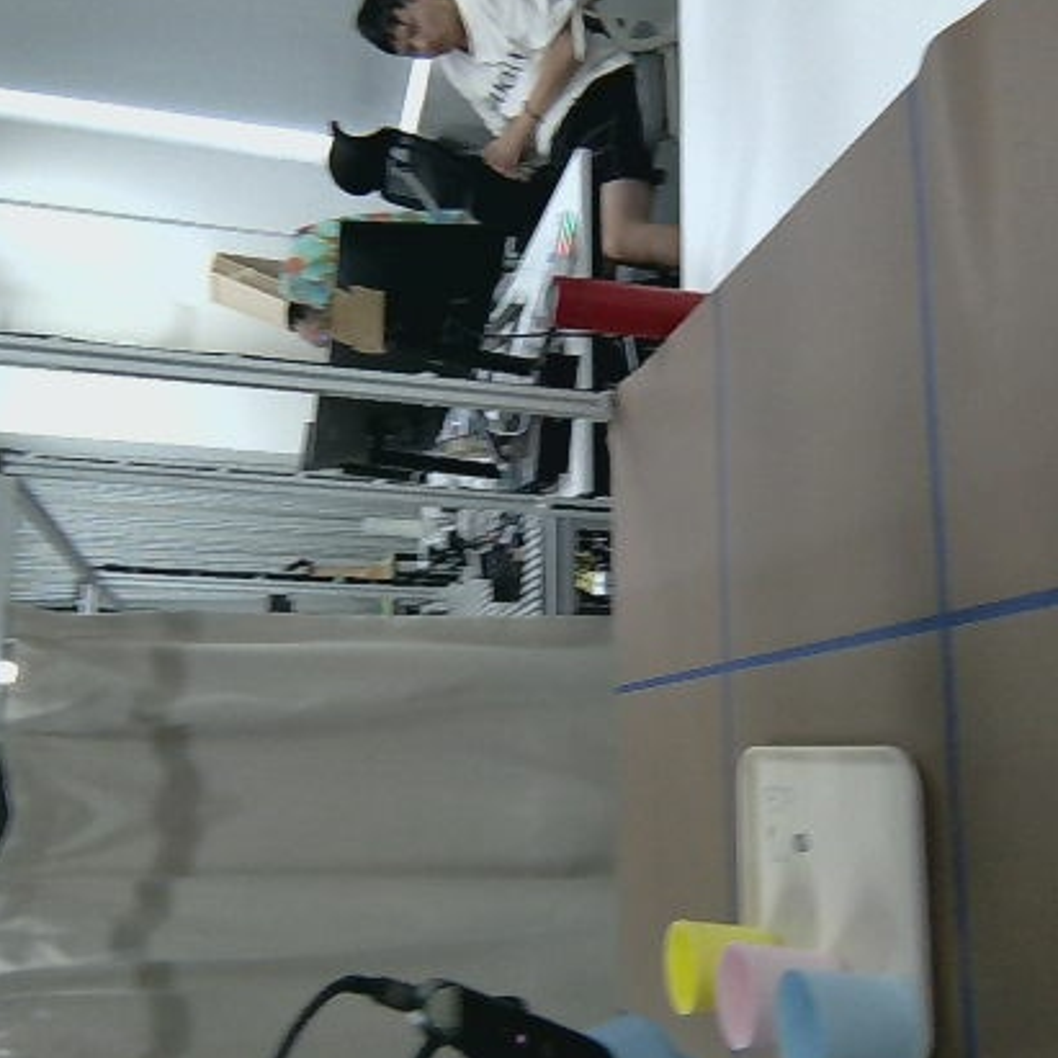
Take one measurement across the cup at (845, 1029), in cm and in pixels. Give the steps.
Real span ≈ 10.1 cm
Edges: (778, 1029), (930, 1029)
Span in pixels = 930 - 778 = 152 px
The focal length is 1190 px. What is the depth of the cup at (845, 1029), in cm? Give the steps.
Distance = focal length × real span / span in pixels = 1190 × 10.1 / 152 = 79.1 cm
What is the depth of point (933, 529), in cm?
81.9
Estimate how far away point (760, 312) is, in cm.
114.0
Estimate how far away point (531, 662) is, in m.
2.126
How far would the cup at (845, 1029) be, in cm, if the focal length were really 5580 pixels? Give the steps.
Distance = focal length × real span / span in pixels = 5580 × 10.1 / 152 = 370.8 cm
